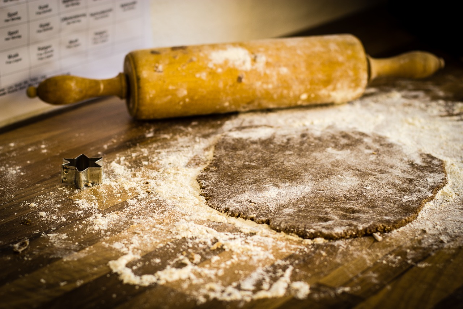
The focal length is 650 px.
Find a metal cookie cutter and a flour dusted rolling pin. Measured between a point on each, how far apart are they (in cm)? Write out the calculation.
Metal cookie cutter: at (82, 170), depth: about 54.7 cm
Flour dusted rolling pin: at (238, 76), depth: about 65.9 cm
Difference across the image: about 16.2 cm
Depth difference = 65.9 - 54.7 = 11.2 cm
Distance = sqrt(difference across the image^2 + depth difference^2) = sqrt(16.2^2 + 11.2^2) = 19.7 cm
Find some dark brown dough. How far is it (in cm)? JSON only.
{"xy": [319, 180], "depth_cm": 54.6}
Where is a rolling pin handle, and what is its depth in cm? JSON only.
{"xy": [77, 88], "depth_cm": 62.6}
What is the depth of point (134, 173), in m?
0.565
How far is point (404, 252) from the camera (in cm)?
46.8
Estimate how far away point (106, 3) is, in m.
0.707
